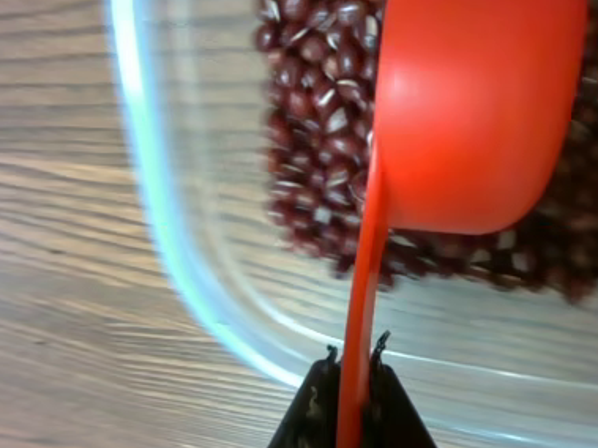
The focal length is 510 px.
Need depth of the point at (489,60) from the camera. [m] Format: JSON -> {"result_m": 0.071}
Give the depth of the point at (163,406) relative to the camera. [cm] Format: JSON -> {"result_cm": 25.4}
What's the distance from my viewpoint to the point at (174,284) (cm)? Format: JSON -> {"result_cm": 21.9}
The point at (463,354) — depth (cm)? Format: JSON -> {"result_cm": 18.1}
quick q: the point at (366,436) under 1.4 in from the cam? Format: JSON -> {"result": false}
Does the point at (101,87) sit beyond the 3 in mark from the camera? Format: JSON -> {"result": true}
